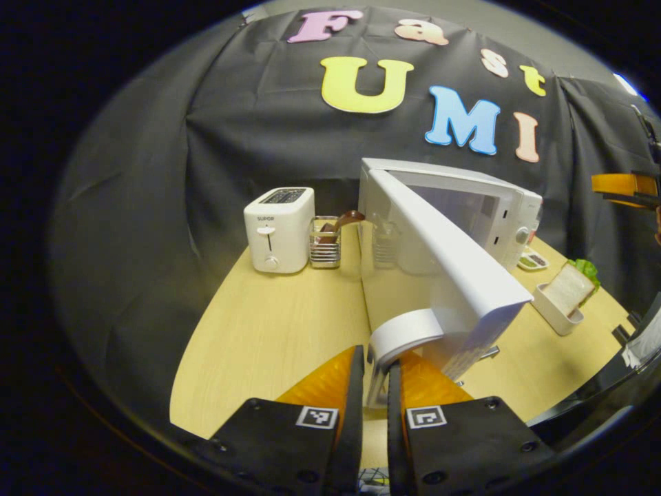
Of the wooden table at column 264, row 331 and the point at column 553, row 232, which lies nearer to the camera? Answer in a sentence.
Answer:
Between the point at column 553, row 232 and the wooden table at column 264, row 331, the nearer to the camera turns out to be the wooden table at column 264, row 331.
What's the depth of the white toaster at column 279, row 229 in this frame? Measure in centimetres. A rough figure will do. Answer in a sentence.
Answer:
The picture puts the white toaster at column 279, row 229 at a depth of 46 centimetres.
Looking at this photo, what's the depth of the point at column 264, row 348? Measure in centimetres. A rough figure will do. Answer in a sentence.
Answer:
The estimated depth of the point at column 264, row 348 from the camera is 32 centimetres.
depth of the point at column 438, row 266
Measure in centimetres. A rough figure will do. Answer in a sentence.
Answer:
The z-distance from the camera to the point at column 438, row 266 is 12 centimetres.
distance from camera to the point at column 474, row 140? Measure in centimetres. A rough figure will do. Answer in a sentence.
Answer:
The distance from the camera to the point at column 474, row 140 is 66 centimetres.
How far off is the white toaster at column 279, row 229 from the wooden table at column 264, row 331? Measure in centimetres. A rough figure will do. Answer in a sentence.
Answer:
The wooden table at column 264, row 331 and the white toaster at column 279, row 229 are 23 centimetres apart.
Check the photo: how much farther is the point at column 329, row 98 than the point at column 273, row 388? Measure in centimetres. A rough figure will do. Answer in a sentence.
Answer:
The depth of the point at column 329, row 98 minus the depth of the point at column 273, row 388 comes out to 34 centimetres.
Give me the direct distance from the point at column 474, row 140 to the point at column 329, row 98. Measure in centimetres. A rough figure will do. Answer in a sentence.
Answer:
The estimated distance from the point at column 329, row 98 to the point at column 474, row 140 is 60 centimetres.
